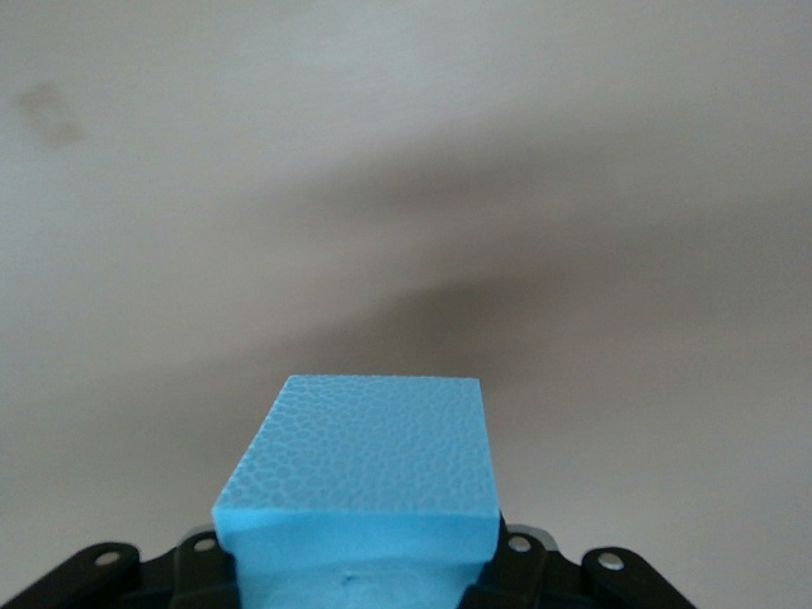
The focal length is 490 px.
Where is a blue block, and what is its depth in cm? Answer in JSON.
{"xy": [359, 501], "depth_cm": 10.7}
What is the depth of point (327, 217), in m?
0.264
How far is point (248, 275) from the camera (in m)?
0.278
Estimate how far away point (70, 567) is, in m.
0.103
